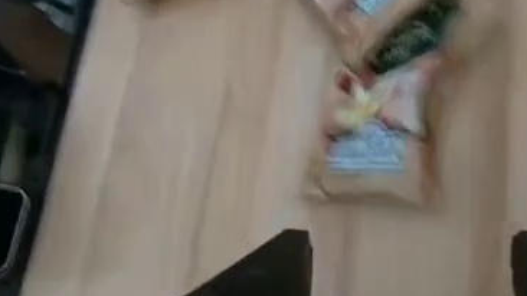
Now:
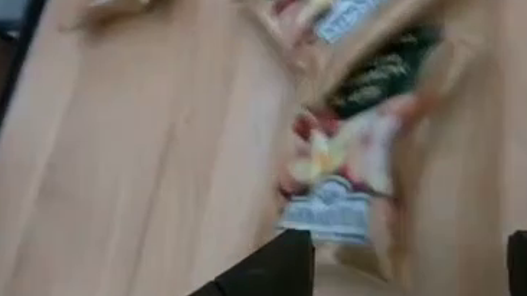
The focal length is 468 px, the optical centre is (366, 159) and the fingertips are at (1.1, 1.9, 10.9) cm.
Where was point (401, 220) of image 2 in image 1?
[430, 153]
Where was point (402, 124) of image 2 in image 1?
[429, 78]
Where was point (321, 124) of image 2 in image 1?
[360, 80]
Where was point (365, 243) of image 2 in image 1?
[399, 172]
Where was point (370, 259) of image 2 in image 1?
[405, 186]
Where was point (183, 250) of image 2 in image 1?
[245, 185]
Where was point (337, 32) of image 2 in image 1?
[371, 1]
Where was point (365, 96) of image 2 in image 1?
[396, 55]
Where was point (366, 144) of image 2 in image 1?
[399, 94]
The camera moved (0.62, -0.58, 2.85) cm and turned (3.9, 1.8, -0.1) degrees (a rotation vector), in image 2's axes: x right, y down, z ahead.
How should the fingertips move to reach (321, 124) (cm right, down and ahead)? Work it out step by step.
Same point in image 1: (360, 80)
Lens distortion: small
Corrected for the turn = (360, 80) rotated by (-3.9, -1.8, 0.1) degrees = (346, 112)
Shift in x = 346 - 321 = 25 px
Pixels from centre = 346 - 366 = -20 px
Depth = (focal length * move right - pixels from centre * move ahead) / shift = (468 * 0.62 - (-20) * 2.85) / 25 = (290.16 - (-57)) / 25 = 347.16 / 25 = 13.9 cm
Right of the camera = (x - centre x) * depth / focal length = (321 - 366) * 13.9 / 468 = -1.3 cm
Down from the camera = (y - centre y) * depth / focal length = (124 - 159) * 13.9 / 468 = -1.0 cm
Offset = (right, down, depth) - fingertips = (-1.3, -1.0, 13.9) - (1.1, 1.9, 10.9) = (-2.4, -2.9, 3.0) cm
Would the fingertips close on that exact spot? no
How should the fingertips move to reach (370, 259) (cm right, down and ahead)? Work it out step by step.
Same point in image 1: (405, 186)
Lens distortion: small
Corrected for the turn = (405, 186) rotated by (-3.9, -1.8, 0.1) degrees = (390, 218)
Shift in y = 218 - 259 = -41 px
Pixels from centre = 218 - 159 = 59 px
Depth = (focal length * move down - pixels from centre * move ahead) / shift = (468 * (-0.58) - 59 * 2.85) / (-41) = (-271.44 - 168.15) / (-41) = -439.59 / (-41) = 10.7 cm
Right of the camera = (x - centre x) * depth / focal length = (370 - 366) * 10.7 / 468 = 0.1 cm
Down from the camera = (y - centre y) * depth / focal length = (259 - 159) * 10.7 / 468 = 2.3 cm
Offset = (right, down, depth) - fingertips = (0.1, 2.3, 10.7) - (1.1, 1.9, 10.9) = (-1.0, 0.4, -0.2) cm
Would the fingertips close on that exact spot? yes
